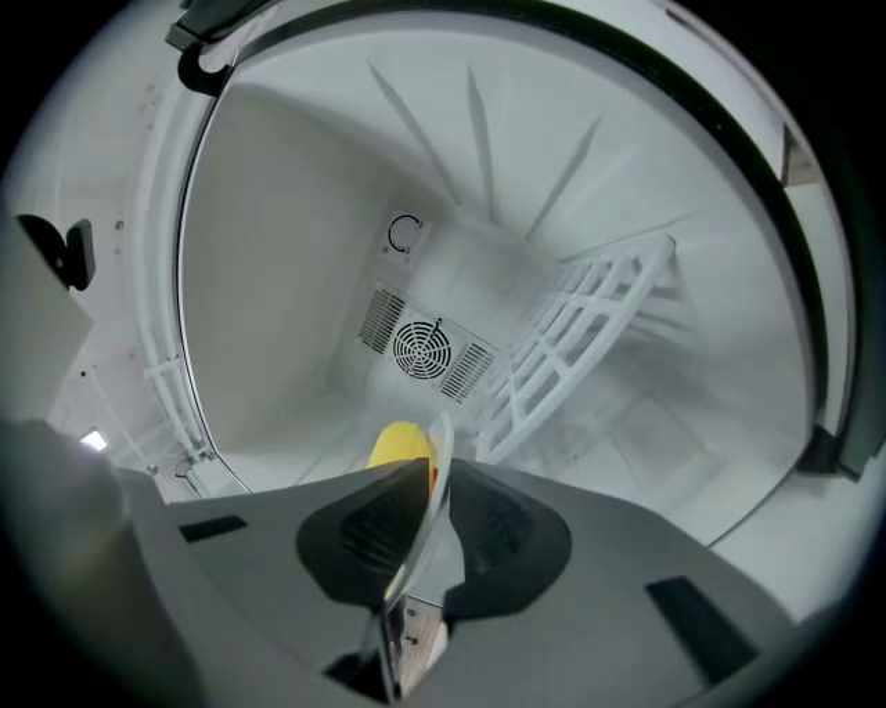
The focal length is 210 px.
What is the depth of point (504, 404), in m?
0.14
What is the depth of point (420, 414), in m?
0.32
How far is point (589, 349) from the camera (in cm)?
7.5
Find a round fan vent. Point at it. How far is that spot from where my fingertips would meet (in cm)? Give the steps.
Where the fingertips would meet: pixel (422, 452), depth ≈ 10.7 cm
Round fan vent: pixel (422, 353), depth ≈ 27.9 cm
Forward = object depth − fingertip depth = 27.9 − 10.7 = 17.2 cm
Right of the fingertips ≈ -1.0 cm
Down from the fingertips ≈ -5.4 cm
Straight-line distance = √(forward² + right² + down²) = √(17.2² + (-1.0)² + (-5.4)²) = 18.1 cm
